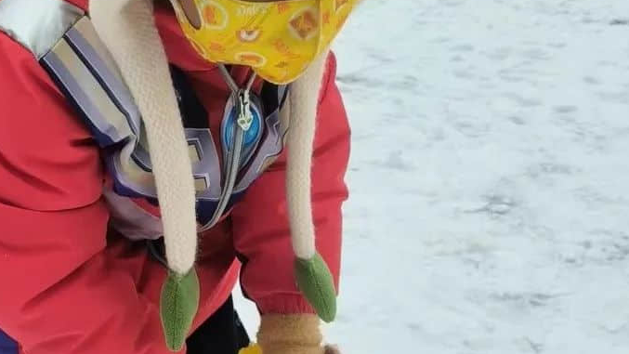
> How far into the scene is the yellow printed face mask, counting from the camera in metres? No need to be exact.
0.88 m
